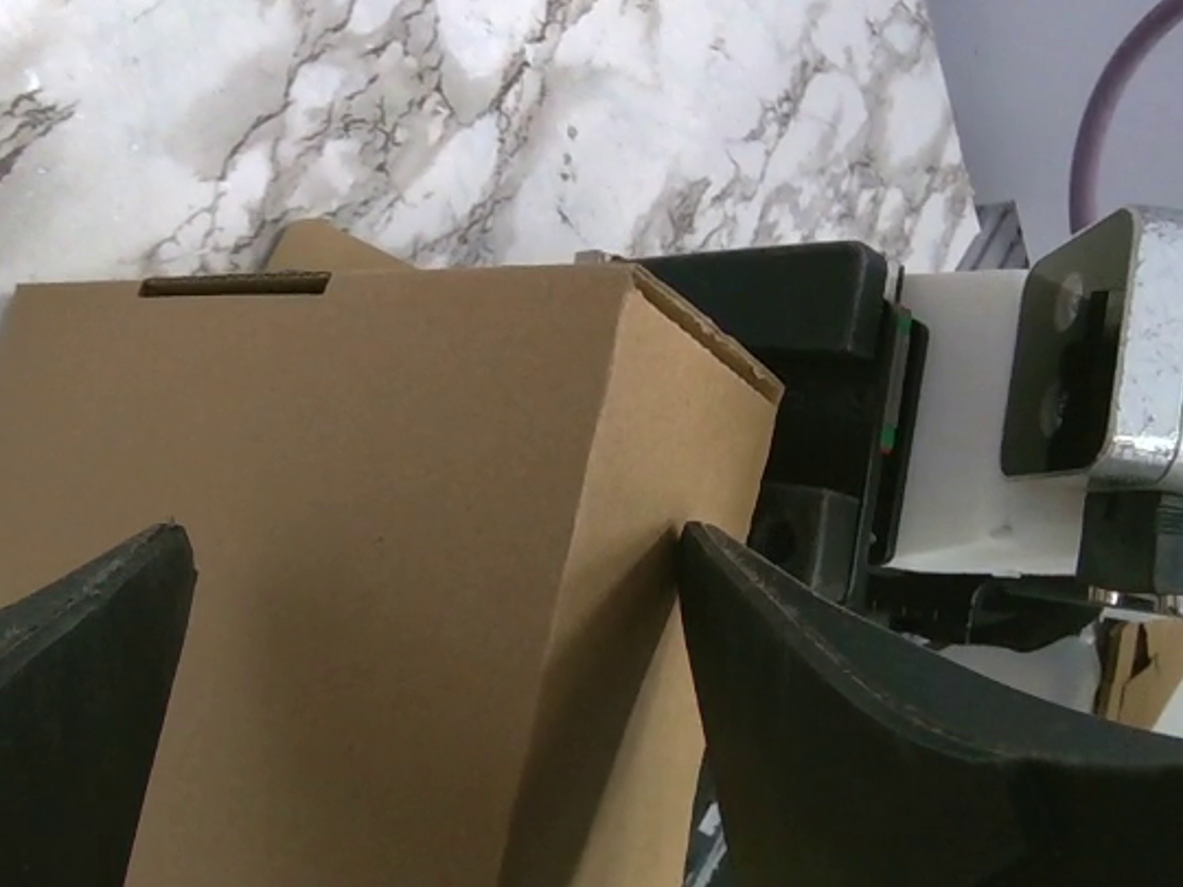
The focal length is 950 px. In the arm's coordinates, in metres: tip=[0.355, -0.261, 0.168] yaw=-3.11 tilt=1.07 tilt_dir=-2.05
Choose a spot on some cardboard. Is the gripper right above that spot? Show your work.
Cardboard: at (430, 445)
Where the gripper would land: (429, 545)
Offset right in the picture ≈ -0.004 m
Offset up in the picture ≈ 0.016 m
Picture right, in the arm's axes = (cos(yaw), sin(yaw)) = (cos(-3.11), sin(-3.11)) = (-1.000, -0.032)
Picture up, in the arm's axes = (-sin(yaw), cos(yaw)) = (0.032, -1.000)
Move = offset right × picture right + offset up × picture up = -0.004 × (-1.000, -0.032) + 0.016 × (0.032, -1.000) = (0.005, -0.016) m
Target = tip + move = (0.355, -0.261) + (0.005, -0.016) = (0.360, -0.277) m
Distance to move = √(0.005² + (-0.016)²) = 0.017 m
Lined up (within 0.02 m)? 0.017 < 0.02, so yes
